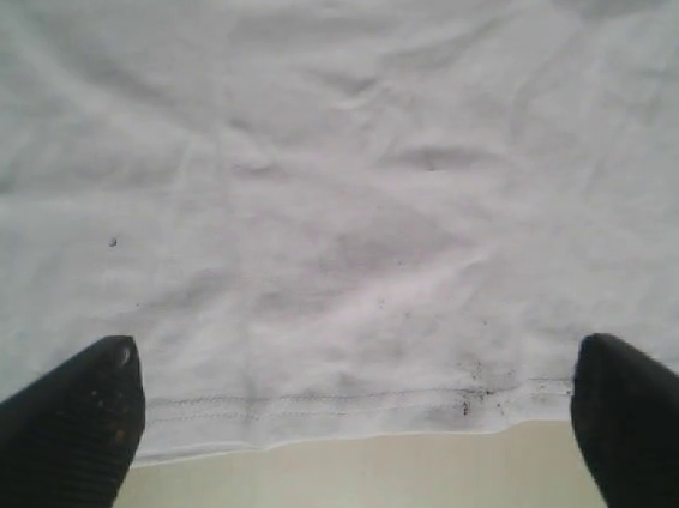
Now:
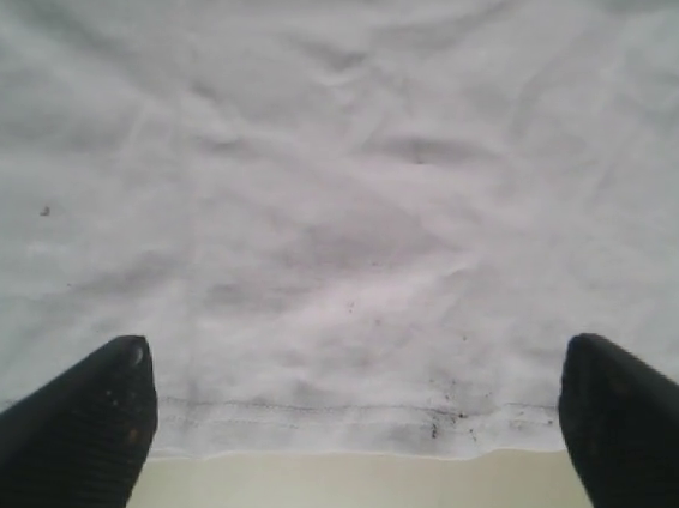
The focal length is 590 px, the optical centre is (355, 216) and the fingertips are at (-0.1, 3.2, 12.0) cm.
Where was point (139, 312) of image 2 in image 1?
[199, 323]
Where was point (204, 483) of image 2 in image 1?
[266, 471]
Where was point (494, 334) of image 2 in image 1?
[511, 317]
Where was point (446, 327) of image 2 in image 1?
[468, 315]
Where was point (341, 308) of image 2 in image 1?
[373, 305]
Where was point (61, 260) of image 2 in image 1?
[129, 284]
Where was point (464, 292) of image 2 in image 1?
[481, 282]
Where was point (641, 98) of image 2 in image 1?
[624, 95]
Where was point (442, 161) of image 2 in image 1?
[451, 166]
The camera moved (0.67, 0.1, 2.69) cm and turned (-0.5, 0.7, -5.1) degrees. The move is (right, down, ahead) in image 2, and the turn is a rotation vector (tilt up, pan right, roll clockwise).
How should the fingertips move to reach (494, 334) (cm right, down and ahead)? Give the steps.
Same point in image 1: (511, 317)
Lens distortion: small
With the camera's turn undone = (511, 317) rotated by (0.5, -0.7, 5.1) degrees = (494, 324)
Shift in y = 324 - 334 = -10 px
Pixels from centre = 324 - 216 = 108 px
Depth = (focal length * move down - pixels from centre * move ahead) / shift = (590 * 0.1 - 108 * 2.69) / (-10) = (59 - 290.52) / (-10) = -231.52 / (-10) = 23.2 cm
Right of the camera = (x - centre x) * depth / focal length = (494 - 355) * 23.2 / 590 = 5.5 cm
Down from the camera = (y - centre y) * depth / focal length = (334 - 216) * 23.2 / 590 = 4.6 cm
Offset = (right, down, depth) - fingertips = (5.5, 4.6, 23.2) - (-0.1, 3.2, 12.0) = (5.6, 1.4, 11.2) cm
Between the fingers? no
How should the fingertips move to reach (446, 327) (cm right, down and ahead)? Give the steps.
Same point in image 1: (468, 315)
Lens distortion: small
With the camera's turn undone = (468, 315) rotated by (0.5, -0.7, 5.1) degrees = (451, 319)
Shift in y = 319 - 327 = -8 px, too small to triangulate
Estimated depth ~ 22.8 cm
Right of the camera = (x - centre x) * depth / focal length = (446 - 355) * 22.8 / 590 = 3.5 cm
Down from the camera = (y - centre y) * depth / focal length = (327 - 216) * 22.8 / 590 = 4.3 cm
Offset = (right, down, depth) - fingertips = (3.5, 4.3, 22.8) - (-0.1, 3.2, 12.0) = (3.6, 1.1, 10.8) cm
Between the fingers? no
